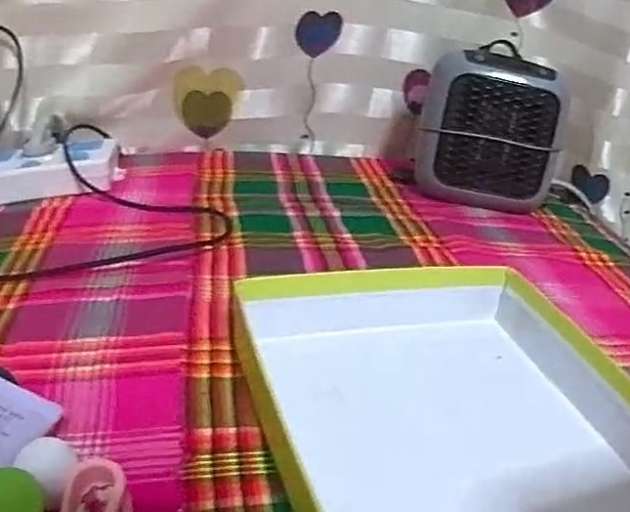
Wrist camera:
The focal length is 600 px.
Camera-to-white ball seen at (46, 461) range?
18.2 centimeters
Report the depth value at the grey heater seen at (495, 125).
47.4 centimeters
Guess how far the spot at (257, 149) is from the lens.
58.4 centimeters
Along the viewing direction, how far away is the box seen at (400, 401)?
25.5 centimeters
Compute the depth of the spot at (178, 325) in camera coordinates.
29.9 centimeters
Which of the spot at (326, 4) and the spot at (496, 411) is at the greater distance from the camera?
the spot at (326, 4)
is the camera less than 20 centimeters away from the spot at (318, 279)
no
